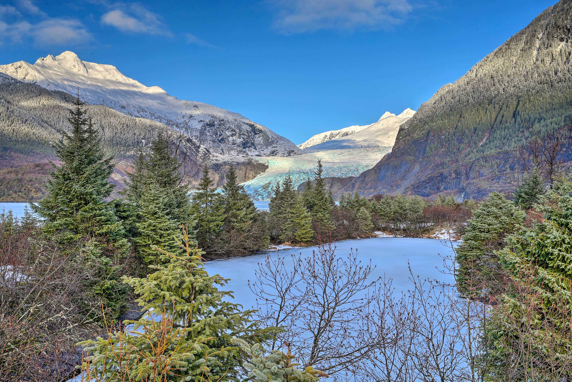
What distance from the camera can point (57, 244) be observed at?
949 cm

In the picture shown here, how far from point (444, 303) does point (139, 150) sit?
848 inches

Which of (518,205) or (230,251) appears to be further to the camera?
(230,251)

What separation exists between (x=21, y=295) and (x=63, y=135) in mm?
8320

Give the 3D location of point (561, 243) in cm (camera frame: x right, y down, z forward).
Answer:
(519, 99, 519)

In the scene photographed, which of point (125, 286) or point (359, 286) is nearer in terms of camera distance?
point (125, 286)

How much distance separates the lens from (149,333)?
10.6 feet

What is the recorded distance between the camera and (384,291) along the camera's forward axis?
1074 cm

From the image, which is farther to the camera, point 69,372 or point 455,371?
point 455,371

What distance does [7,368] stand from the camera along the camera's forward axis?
4555 mm

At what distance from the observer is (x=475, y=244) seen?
12.5 m

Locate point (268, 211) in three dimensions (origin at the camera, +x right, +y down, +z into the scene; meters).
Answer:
(-2.35, 2.72, 36.34)

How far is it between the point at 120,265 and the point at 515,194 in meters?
29.7

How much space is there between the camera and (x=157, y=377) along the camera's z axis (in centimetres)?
261

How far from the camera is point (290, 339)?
788 cm

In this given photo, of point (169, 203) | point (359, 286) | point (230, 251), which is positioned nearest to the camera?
point (359, 286)

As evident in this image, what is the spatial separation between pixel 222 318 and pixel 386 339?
3.40 meters

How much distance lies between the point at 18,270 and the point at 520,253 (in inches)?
478

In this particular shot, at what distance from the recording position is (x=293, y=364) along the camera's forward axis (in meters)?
2.81

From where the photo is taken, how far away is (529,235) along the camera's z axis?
576cm

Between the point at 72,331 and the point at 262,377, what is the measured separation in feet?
20.8

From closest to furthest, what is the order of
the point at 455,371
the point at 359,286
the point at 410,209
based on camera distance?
the point at 455,371
the point at 359,286
the point at 410,209

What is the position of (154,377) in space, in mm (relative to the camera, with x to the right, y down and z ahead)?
(-1118, 1589, 2346)
